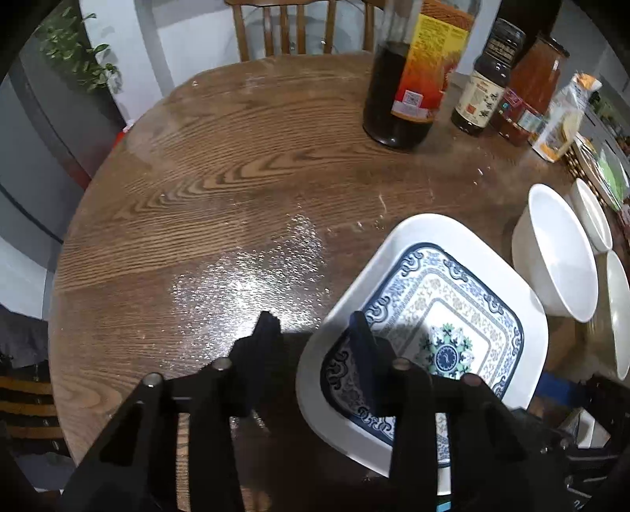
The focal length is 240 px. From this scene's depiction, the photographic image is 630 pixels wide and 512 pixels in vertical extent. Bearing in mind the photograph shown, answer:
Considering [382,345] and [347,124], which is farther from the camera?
[347,124]

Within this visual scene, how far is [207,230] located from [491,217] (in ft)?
0.760

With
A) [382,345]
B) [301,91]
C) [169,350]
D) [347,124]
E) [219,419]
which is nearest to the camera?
[219,419]

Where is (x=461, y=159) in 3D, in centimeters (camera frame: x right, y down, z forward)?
(14.8, -10.0, 20.0)

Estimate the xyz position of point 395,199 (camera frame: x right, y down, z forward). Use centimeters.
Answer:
(5.9, -4.3, 17.1)

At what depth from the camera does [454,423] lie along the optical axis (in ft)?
0.182

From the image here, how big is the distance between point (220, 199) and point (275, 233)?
53 mm

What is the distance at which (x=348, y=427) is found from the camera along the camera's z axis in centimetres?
9.9

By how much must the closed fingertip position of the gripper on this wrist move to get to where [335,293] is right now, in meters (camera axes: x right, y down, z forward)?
(0.012, -0.014, 0.009)

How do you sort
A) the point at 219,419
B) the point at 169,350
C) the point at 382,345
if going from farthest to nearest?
the point at 169,350
the point at 382,345
the point at 219,419

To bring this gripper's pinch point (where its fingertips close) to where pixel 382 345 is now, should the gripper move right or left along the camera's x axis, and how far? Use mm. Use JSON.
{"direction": "right", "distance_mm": 27}

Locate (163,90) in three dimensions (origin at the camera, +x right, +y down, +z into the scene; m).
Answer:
(-0.684, -0.748, 0.727)

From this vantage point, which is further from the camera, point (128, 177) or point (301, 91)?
point (301, 91)

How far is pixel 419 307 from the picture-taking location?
132 mm

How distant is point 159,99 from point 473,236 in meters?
1.222

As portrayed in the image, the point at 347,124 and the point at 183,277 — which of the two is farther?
the point at 347,124

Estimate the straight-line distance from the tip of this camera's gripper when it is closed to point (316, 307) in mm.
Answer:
8

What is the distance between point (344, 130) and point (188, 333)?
209 millimetres

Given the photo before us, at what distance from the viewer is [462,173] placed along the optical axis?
0.627 feet

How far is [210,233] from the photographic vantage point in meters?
0.152

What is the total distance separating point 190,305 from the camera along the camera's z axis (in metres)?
0.132

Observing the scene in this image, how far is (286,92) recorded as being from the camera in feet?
0.763

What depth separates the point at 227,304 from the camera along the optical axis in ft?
0.438

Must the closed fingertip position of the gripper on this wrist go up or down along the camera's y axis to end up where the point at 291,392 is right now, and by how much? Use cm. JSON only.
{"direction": "down", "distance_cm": 3.8}

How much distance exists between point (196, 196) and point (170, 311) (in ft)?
0.290

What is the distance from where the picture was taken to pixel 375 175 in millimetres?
180

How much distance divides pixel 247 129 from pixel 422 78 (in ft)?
0.524
